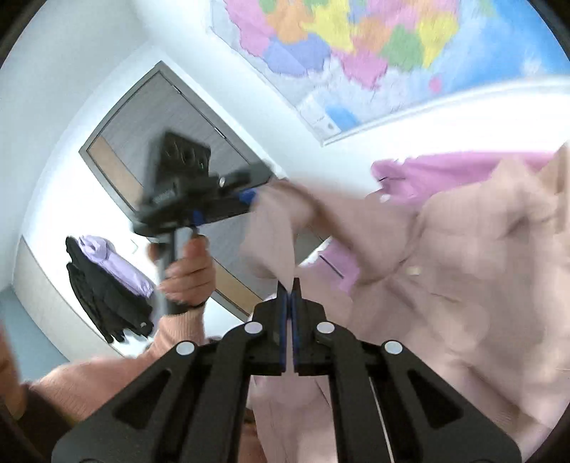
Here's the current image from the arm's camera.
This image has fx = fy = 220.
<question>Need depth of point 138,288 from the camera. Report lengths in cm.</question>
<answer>127.7 cm.</answer>
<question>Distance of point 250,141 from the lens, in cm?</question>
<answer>132.4 cm.</answer>
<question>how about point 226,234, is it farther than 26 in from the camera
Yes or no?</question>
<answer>Yes.</answer>
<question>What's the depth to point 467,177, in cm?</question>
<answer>27.1 cm.</answer>
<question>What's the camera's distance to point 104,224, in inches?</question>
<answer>46.7 in.</answer>
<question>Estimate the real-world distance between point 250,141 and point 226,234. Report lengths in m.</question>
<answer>0.633 m.</answer>
